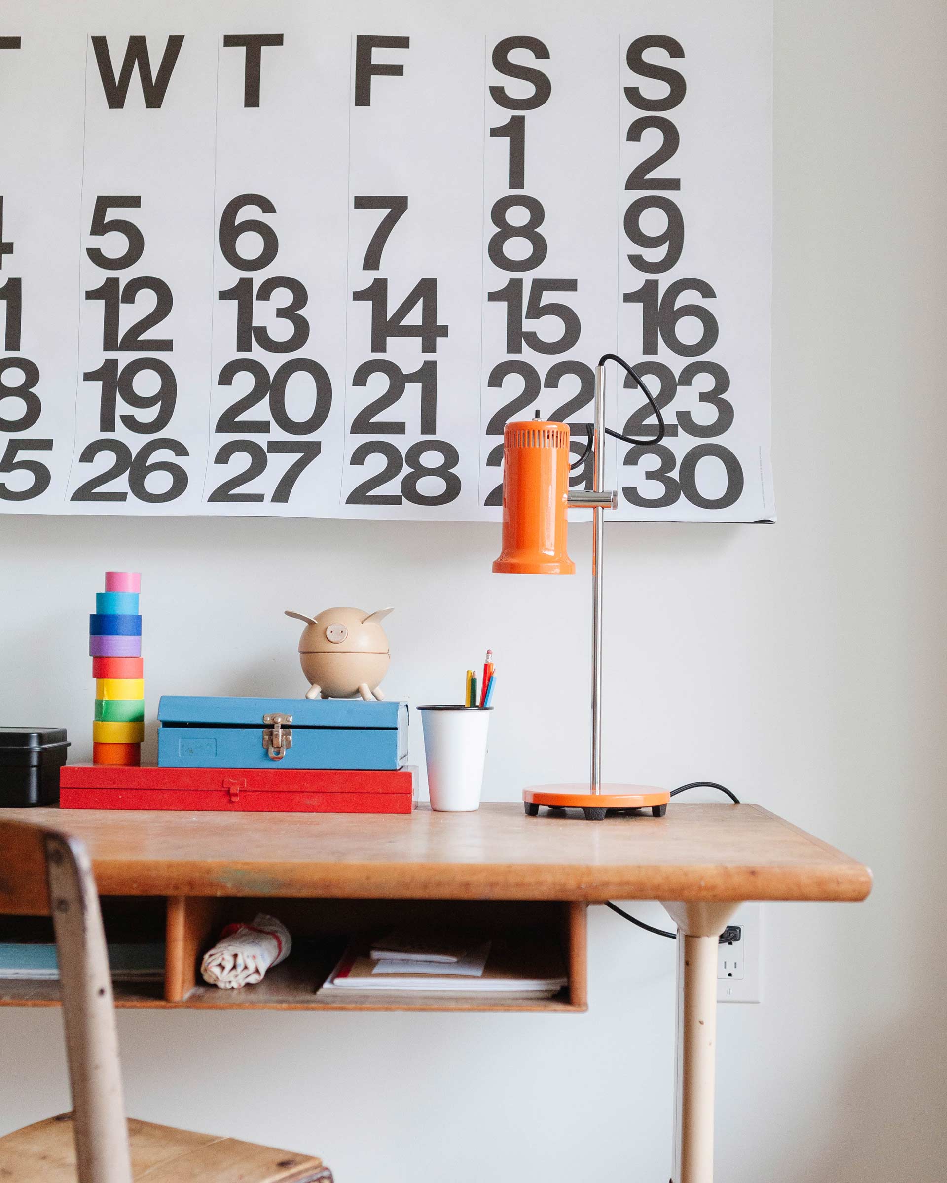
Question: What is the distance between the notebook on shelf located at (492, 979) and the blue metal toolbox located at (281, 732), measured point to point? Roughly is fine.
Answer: I get 37 cm.

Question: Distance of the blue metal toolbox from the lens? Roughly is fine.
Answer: Around 176 cm.

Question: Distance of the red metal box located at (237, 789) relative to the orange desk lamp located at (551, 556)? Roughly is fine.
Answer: It's about 43 cm.

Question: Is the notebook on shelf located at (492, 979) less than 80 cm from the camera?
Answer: Nope

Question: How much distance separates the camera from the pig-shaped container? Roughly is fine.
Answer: Estimated at 183 cm.

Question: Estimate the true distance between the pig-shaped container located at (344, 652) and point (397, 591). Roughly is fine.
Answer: It comes to 18 cm.

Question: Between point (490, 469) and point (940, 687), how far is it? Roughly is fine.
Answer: The distance is about 61 cm.

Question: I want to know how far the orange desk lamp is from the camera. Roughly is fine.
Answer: Depth: 178 cm.

